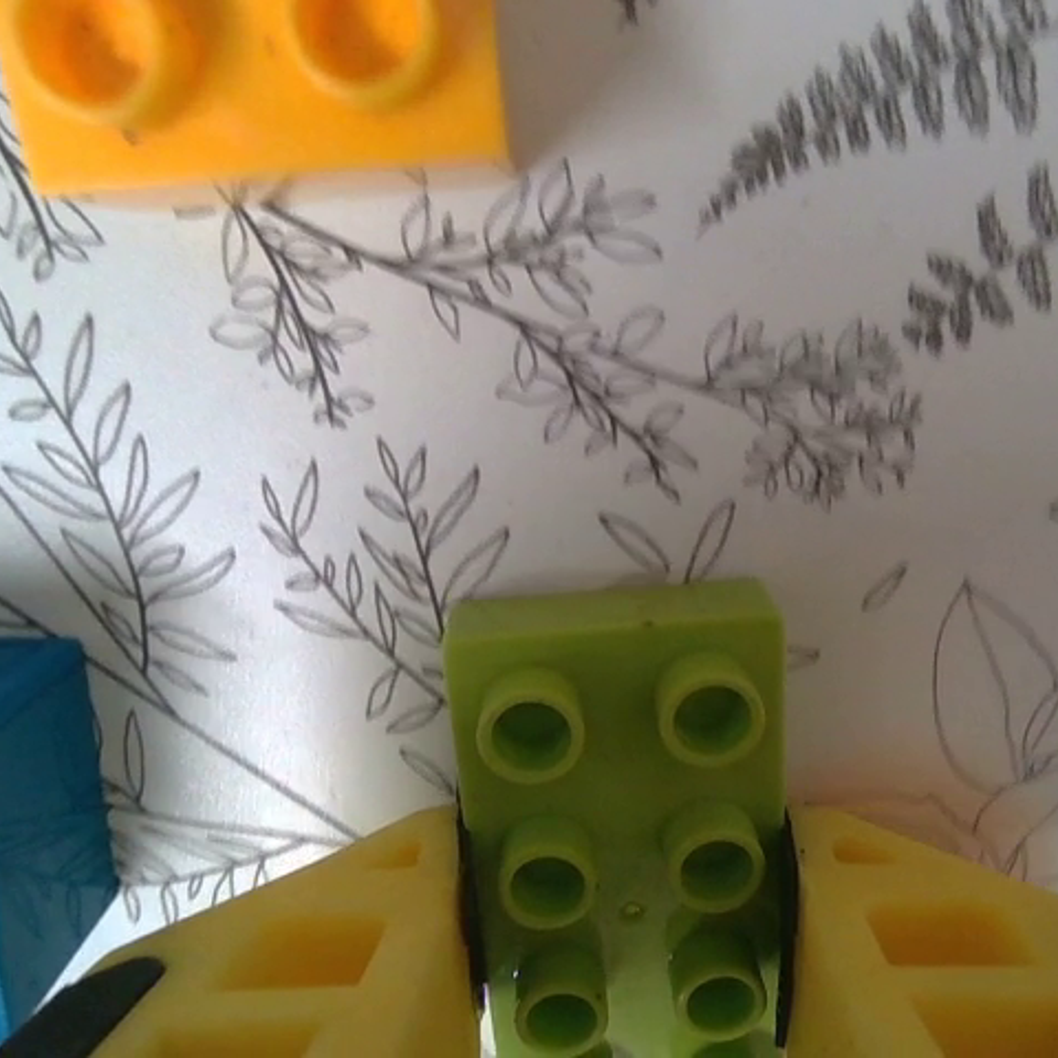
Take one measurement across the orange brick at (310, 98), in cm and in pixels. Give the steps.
Real size ≈ 3.2 cm
Endpoints: (9, 98), (501, 98)
Apparent size = 501 - 9 = 492 px
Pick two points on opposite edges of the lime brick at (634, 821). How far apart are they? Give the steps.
Real size ≈ 3.2 cm
Endpoints: (464, 827), (786, 817)
Apparent size = √((786 - 464)² + (827 - 817)²) = 322 px
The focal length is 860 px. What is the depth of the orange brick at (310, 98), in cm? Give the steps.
Depth = focal length · real size / apparent size = 860 · 3.2 / 492 = 5.6 cm
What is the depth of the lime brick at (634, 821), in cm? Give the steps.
Depth = focal length · real size / apparent size = 860 · 3.2 / 322 = 8.5 cm
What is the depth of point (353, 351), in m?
0.08
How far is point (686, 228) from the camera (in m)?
0.08
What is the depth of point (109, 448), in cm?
8.0
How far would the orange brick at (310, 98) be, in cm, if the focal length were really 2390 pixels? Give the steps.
Depth = focal length · real size / apparent size = 2390 · 3.2 / 492 = 15.5 cm
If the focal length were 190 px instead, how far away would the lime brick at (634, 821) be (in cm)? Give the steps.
Depth = focal length · real size / apparent size = 190 · 3.2 / 322 = 1.9 cm
